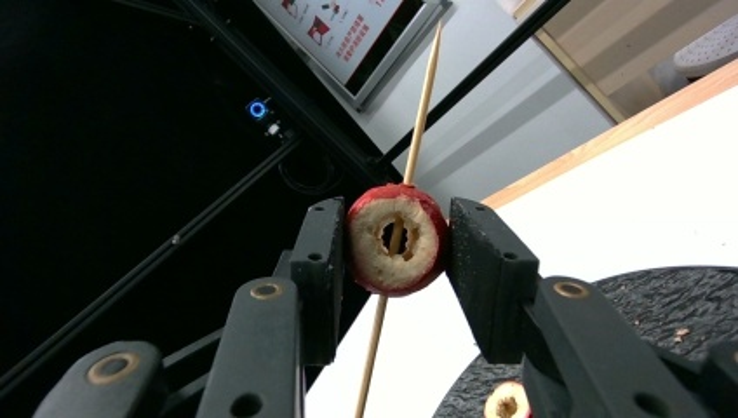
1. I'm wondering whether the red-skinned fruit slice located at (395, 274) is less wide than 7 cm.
yes
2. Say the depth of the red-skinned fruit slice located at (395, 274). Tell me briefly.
I'd say 10.4 cm.
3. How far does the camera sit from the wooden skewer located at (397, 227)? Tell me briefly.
11.5 cm, roughly.
